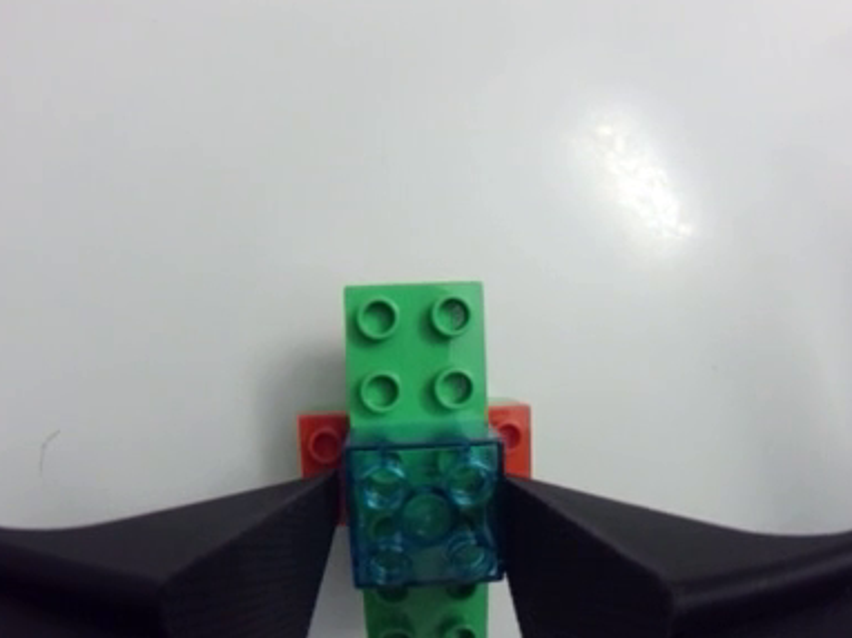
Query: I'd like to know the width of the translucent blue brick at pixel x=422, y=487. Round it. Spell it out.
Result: three centimetres
